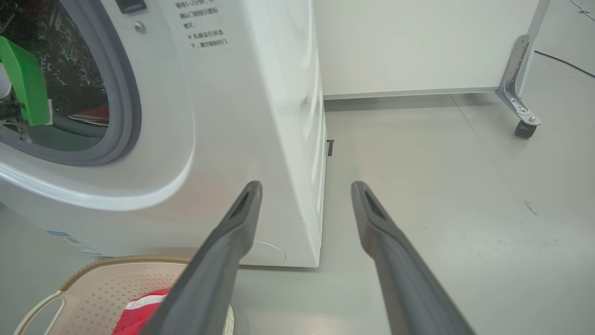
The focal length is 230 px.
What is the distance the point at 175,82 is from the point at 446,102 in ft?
3.035

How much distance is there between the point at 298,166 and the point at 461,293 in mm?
381

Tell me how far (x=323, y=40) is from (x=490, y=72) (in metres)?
0.523

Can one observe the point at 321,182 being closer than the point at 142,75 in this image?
No

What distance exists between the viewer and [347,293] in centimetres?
41.6

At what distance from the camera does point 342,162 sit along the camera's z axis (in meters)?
0.675

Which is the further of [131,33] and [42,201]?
[42,201]

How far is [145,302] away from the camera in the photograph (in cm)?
39.5

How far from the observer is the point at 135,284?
0.410 m

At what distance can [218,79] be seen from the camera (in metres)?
0.180

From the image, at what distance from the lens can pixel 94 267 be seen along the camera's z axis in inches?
14.73

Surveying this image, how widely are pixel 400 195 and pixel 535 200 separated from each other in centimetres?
29.3

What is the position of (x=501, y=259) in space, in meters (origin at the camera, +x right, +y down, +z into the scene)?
(0.391, 0.176, 0.420)

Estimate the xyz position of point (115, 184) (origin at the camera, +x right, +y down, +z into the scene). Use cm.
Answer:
(-27.1, 2.5, 33.5)

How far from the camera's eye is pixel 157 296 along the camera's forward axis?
0.399 metres

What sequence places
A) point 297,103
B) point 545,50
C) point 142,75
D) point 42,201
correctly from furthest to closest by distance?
point 545,50 → point 42,201 → point 297,103 → point 142,75

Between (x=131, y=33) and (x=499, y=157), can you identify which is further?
(x=499, y=157)

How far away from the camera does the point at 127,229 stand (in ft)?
1.294

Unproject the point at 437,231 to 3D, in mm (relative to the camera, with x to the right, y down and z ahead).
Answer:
(301, 136, 482)

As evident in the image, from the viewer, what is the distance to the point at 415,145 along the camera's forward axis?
0.684 m

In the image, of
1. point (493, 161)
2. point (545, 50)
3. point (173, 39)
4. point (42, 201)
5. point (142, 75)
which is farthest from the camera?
point (545, 50)

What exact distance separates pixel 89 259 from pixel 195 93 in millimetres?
654

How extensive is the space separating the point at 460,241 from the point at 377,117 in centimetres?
48.9
